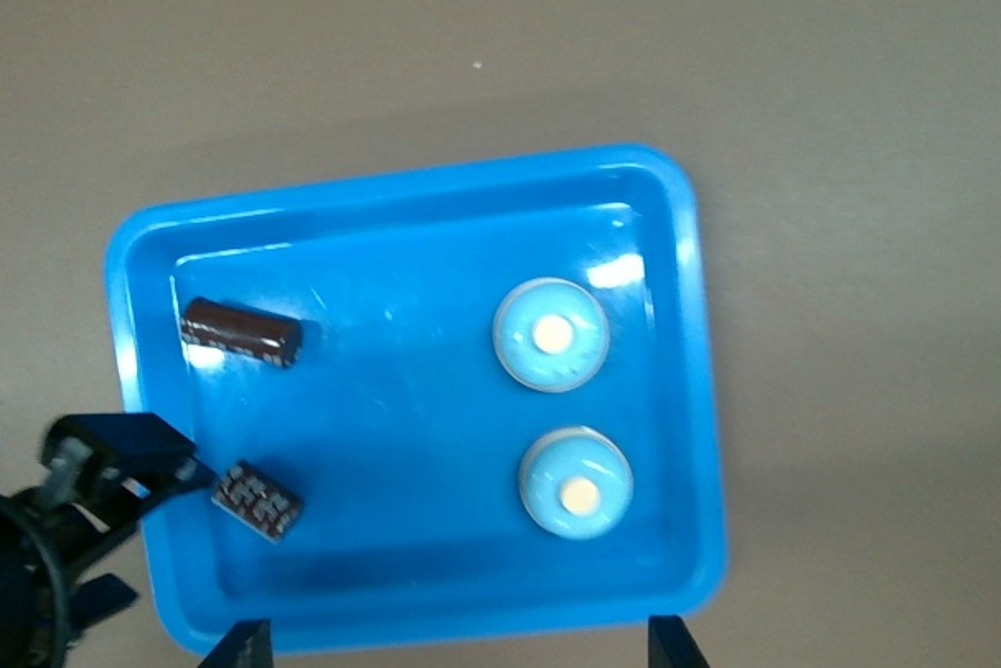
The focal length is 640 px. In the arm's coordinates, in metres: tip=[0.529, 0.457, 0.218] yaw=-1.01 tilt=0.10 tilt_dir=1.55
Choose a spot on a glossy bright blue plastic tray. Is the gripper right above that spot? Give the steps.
Glossy bright blue plastic tray: at (401, 428)
Where the gripper would land: (512, 473)
Error right in the picture: about -0.067 m
Error up in the picture: about 0.028 m
Picture right, in the arm's axes = (cos(yaw), sin(yaw)) = (cos(-1.01), sin(-1.01)) = (0.532, -0.847)
Picture up, in the arm's axes = (-sin(yaw), cos(yaw)) = (0.847, 0.532)
Move = error right * picture right + error up * picture up = -0.067 * (0.532, -0.847) + 0.028 * (0.847, 0.532) = (-0.012, 0.072) m
Goal = tip + move = (0.529, 0.457) + (-0.012, 0.072) = (0.517, 0.529) m
Length of the move = sqrt((-0.012)^2 + 0.072^2) = 0.073 m
Lined up (within 0.02 m)? 0.073 >= 0.02, so no
